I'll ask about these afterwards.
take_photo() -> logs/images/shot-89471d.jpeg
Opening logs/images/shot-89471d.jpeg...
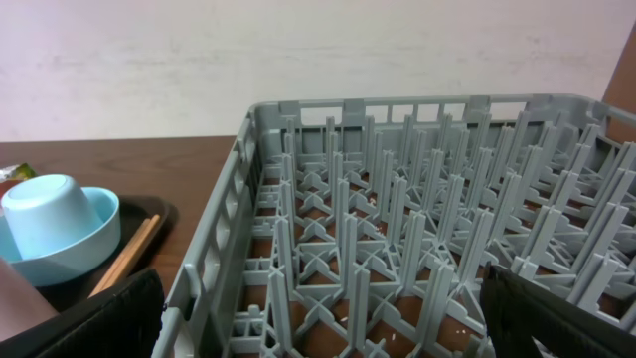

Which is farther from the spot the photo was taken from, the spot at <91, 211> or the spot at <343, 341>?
spot at <91, 211>
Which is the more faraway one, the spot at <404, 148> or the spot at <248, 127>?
spot at <404, 148>
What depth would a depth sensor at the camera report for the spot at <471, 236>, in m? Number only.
0.271
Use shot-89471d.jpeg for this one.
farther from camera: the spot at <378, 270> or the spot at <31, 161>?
spot at <31, 161>
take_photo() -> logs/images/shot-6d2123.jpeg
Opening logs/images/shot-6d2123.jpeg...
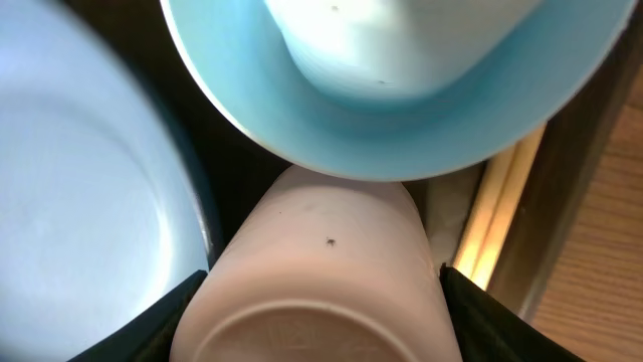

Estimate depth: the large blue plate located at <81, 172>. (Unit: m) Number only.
0.136
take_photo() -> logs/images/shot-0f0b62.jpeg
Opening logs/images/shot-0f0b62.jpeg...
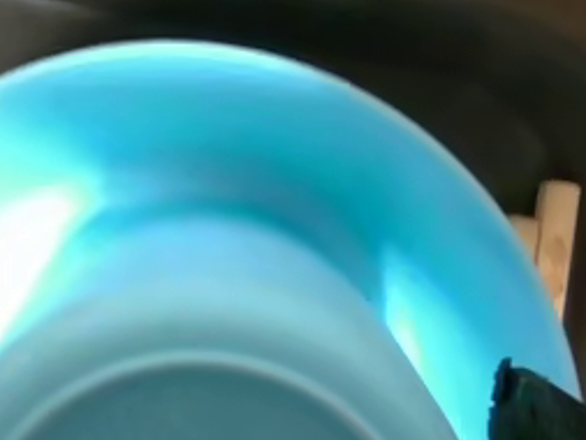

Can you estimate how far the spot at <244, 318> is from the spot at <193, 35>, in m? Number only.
0.103
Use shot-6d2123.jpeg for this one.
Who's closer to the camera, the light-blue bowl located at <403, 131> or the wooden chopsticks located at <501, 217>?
light-blue bowl
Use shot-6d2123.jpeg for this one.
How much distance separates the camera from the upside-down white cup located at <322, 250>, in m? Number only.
0.067
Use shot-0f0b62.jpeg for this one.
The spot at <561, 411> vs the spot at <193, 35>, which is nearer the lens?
spot at <561, 411>
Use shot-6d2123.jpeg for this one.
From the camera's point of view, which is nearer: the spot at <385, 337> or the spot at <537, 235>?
spot at <385, 337>
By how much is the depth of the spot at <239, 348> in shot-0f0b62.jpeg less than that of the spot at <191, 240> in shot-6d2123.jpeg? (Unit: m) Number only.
0.067
